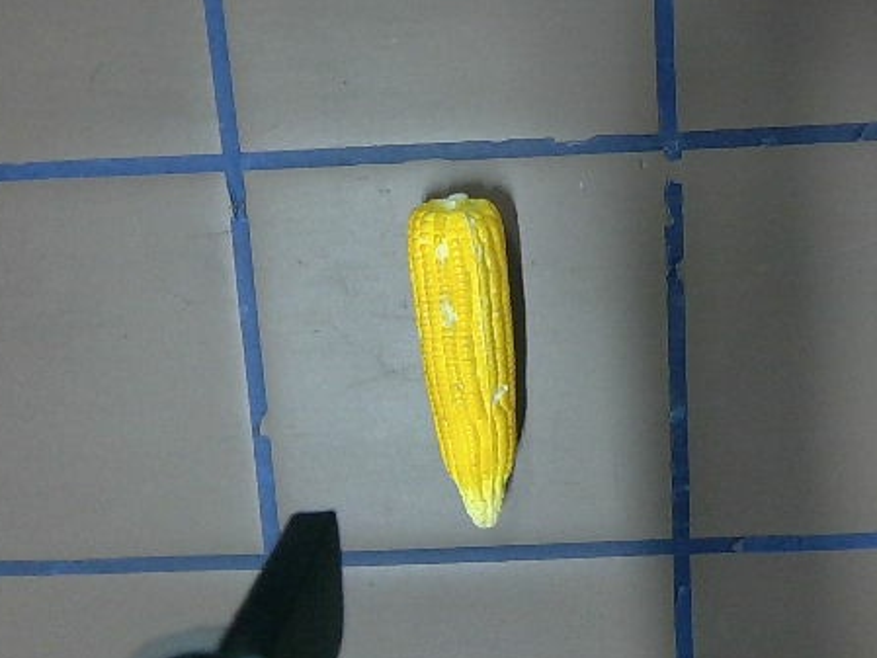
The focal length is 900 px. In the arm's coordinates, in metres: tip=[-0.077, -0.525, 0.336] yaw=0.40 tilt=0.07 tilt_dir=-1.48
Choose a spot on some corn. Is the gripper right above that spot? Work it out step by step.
Corn: at (458, 250)
Going straight down, the gripper lands at: (573, 204)
Offset right in the picture ≈ -0.060 m
Offset up in the picture ≈ -0.015 m
Picture right, in the arm's axes = (cos(yaw), sin(yaw)) = (cos(0.40), sin(0.40)) = (0.921, 0.389)
Picture up, in the arm's axes = (-sin(yaw), cos(yaw)) = (-0.389, 0.921)
Move = offset right × picture right + offset up × picture up = -0.060 × (0.921, 0.389) + (-0.015) × (-0.389, 0.921) = (-0.049, -0.037) m
Goal = tip + move = (-0.077, -0.525) + (-0.049, -0.037) = (-0.126, -0.562) m
Length of the move = √((-0.049)² + (-0.037)²) = 0.061 m
Lined up (within 0.02 m)? 0.061 ≥ 0.02, so no
